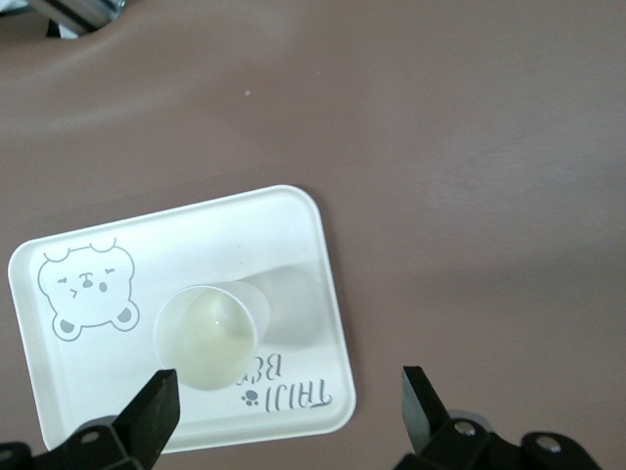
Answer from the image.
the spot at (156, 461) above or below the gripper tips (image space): below
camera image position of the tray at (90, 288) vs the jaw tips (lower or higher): higher
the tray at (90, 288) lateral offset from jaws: 205mm left
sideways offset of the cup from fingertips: 82mm left
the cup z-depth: 346mm
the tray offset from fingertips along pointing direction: 202mm
